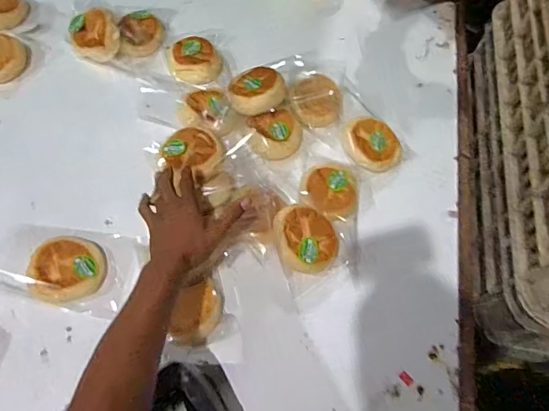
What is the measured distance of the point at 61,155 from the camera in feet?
2.492

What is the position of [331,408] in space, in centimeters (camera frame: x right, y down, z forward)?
(7.6, 27.4, 61.0)

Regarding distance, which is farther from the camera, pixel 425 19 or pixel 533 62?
pixel 425 19

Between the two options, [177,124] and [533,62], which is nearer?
[533,62]

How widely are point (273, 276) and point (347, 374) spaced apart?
172 mm

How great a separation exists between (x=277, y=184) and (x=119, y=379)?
1.366 feet

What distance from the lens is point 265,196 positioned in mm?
695

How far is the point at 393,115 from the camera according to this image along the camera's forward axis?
83.0 cm

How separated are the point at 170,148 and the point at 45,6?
0.423 metres

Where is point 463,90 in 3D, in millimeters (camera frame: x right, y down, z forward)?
(359, -219, 859)

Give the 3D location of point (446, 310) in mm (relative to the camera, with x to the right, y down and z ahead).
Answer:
(256, 157, 673)

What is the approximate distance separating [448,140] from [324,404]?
501 millimetres

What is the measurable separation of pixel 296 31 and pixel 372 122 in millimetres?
307

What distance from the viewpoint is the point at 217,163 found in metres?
0.721

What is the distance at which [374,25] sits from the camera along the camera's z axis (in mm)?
925

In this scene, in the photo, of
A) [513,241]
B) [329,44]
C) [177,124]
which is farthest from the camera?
[329,44]

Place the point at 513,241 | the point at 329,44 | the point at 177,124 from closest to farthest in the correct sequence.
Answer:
the point at 513,241
the point at 177,124
the point at 329,44

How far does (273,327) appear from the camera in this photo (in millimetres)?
655

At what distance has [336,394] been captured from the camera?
61.7cm

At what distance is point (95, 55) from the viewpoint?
814mm

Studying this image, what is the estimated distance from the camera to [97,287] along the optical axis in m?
0.651

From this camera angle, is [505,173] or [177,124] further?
[177,124]

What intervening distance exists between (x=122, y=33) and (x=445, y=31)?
2.102ft
